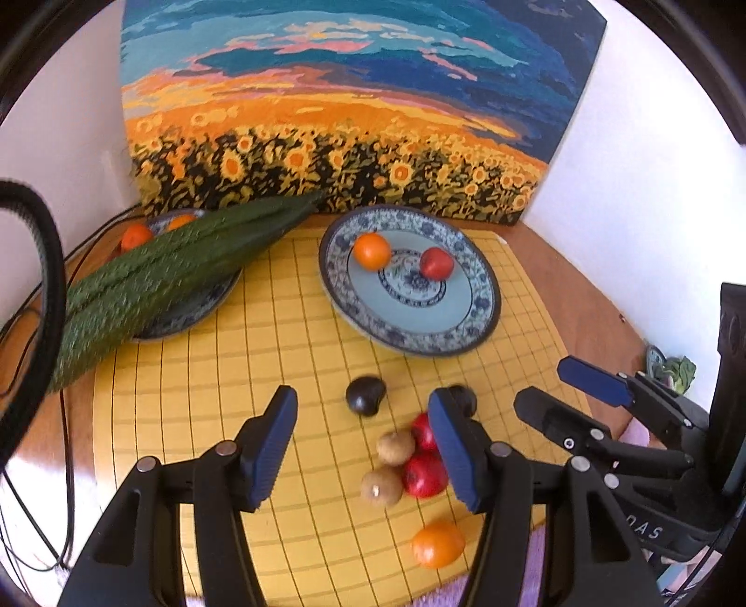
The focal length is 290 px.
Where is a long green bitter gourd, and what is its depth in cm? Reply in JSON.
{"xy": [163, 285], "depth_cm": 15.6}
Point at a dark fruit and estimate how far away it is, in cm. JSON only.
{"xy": [365, 396], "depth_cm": 17.7}
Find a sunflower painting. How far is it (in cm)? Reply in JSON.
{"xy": [355, 117], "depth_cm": 21.4}
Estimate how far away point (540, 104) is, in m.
0.212
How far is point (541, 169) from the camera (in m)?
0.296
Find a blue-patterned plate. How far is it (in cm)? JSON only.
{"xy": [466, 336], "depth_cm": 23.0}
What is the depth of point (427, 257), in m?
0.248
